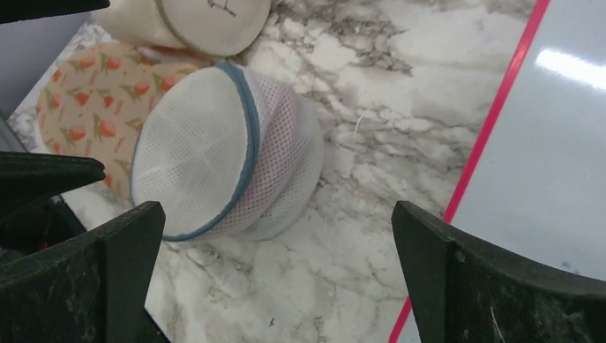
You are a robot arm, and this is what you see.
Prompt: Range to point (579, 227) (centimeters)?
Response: I'd say 21.3 cm.

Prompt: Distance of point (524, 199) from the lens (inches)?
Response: Estimated at 8.8 in.

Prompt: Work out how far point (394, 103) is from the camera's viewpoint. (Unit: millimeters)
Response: It's about 393 mm away.

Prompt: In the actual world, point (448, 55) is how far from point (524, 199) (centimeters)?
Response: 21.3 cm

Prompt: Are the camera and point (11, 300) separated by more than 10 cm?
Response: nope

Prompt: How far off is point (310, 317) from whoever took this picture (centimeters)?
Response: I'd estimate 35.9 cm.

